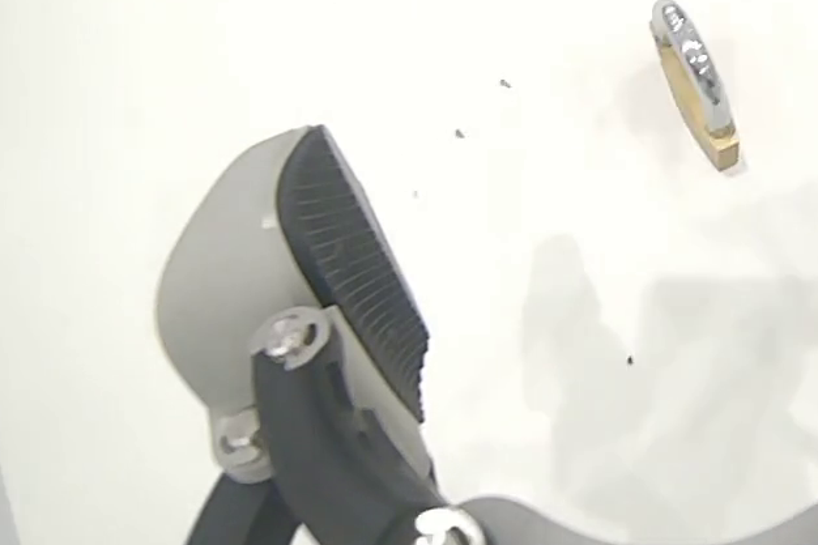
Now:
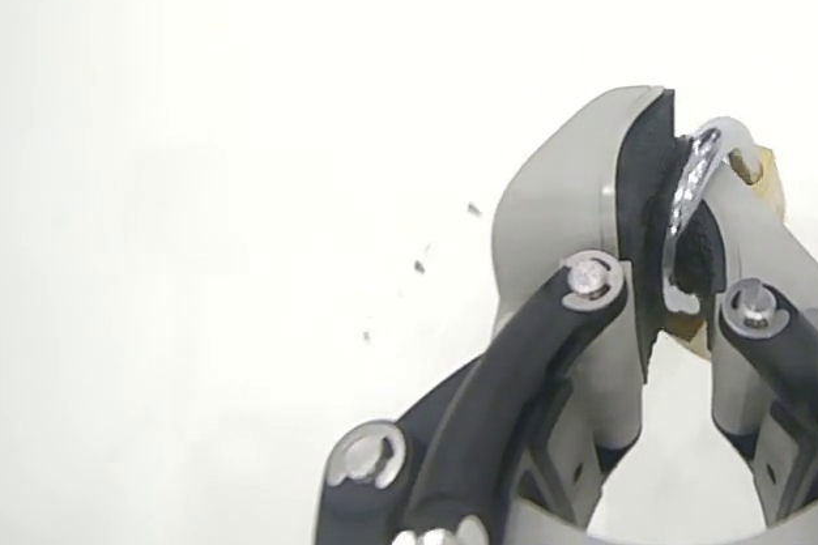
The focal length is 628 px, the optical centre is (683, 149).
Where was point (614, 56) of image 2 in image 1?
out of view
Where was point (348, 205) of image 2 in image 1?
[394, 87]
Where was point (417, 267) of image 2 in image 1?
[456, 134]
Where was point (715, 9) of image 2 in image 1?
out of view
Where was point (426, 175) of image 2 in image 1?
[461, 57]
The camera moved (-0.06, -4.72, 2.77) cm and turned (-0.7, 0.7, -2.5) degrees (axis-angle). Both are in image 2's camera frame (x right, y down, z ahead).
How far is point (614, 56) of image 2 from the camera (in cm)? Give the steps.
In image 1: out of view, so can't triangulate
Estimated depth ≈ 19.6 cm
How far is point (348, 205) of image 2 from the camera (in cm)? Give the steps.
In image 1: (394, 87)
Lens distortion: small
With the camera's turn undone = (394, 87) rotated by (0.7, -0.7, 2.5) degrees = (387, 66)
Shift in y = 66 − 205 = -139 px
Pixels from centre = 66 − 149 = -83 px
Depth = (focal length × move down − pixels from centre × move ahead) / shift = (628 × (-4.72) − (-83) × 2.77) / (-139) = (-2964.16 − (-229.91)) / (-139) = -2734.25 / (-139) = 19.7 cm
